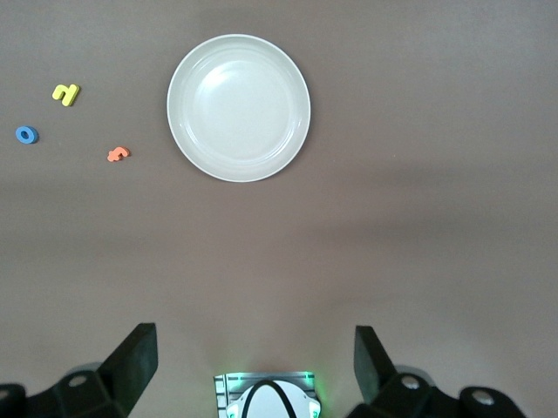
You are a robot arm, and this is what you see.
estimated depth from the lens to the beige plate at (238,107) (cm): 48
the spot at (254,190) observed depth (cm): 53
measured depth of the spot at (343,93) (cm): 49
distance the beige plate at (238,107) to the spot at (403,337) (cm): 51
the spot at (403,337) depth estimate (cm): 63
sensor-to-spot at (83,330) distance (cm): 61
